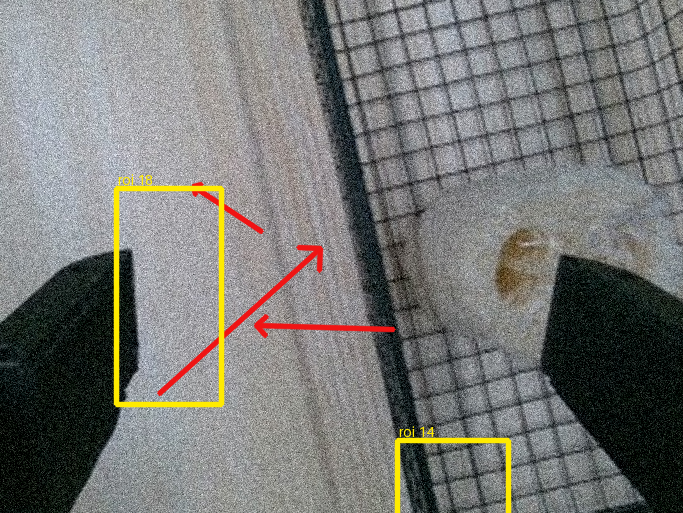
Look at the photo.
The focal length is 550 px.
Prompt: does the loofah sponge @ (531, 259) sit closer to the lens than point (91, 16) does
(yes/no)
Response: yes

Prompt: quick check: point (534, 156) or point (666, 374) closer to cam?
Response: point (666, 374)

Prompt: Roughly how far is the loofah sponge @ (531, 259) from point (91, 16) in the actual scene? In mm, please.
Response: ~213 millimetres

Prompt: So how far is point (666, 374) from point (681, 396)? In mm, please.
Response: ~3 millimetres

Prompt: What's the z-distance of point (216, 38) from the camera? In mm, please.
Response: ~239 millimetres

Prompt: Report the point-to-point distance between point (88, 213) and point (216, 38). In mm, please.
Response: ~98 millimetres

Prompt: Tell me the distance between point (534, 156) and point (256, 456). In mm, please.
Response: ~182 millimetres

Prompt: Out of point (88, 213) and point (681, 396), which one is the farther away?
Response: point (88, 213)

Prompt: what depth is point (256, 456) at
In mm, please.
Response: ~241 millimetres

